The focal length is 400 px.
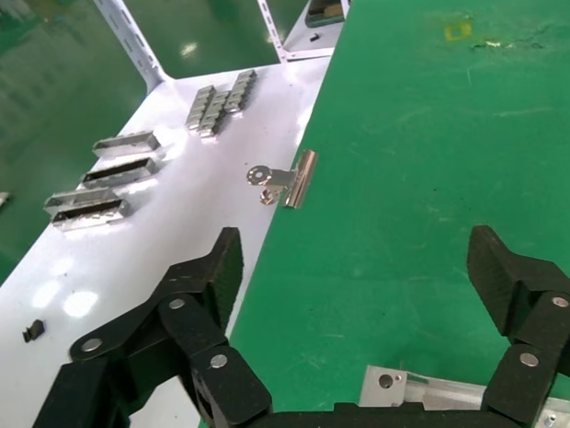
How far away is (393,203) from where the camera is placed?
32.8 centimetres

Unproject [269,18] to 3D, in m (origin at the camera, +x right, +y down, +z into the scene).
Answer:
(-0.052, -0.704, 1.459)

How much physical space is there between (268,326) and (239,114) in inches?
19.82

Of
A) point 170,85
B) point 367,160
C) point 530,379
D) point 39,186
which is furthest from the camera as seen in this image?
point 39,186

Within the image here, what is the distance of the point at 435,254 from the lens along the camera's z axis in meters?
0.285

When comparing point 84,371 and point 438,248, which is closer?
point 84,371

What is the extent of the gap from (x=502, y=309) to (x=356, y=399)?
0.146m

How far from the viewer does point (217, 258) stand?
0.459ft

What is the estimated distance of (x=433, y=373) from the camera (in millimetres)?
233

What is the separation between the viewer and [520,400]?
7.3 centimetres

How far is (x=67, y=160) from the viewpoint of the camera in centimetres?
254.4

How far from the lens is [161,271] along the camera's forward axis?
21.22 inches

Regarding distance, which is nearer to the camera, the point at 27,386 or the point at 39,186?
the point at 27,386

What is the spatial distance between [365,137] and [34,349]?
1.587ft

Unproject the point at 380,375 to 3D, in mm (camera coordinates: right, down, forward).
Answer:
(57, 97, 235)

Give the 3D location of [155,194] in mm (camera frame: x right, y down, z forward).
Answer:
(-201, -30, 652)

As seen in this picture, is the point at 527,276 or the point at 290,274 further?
the point at 290,274

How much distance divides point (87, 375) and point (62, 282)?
1.881 feet

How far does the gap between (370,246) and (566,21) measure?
354 mm

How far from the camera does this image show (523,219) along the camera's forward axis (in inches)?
10.97

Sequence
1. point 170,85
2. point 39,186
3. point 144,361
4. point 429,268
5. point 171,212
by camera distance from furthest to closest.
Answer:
point 39,186 > point 170,85 > point 171,212 > point 429,268 > point 144,361

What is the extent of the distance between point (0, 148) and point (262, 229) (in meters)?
2.927

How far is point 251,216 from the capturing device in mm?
545
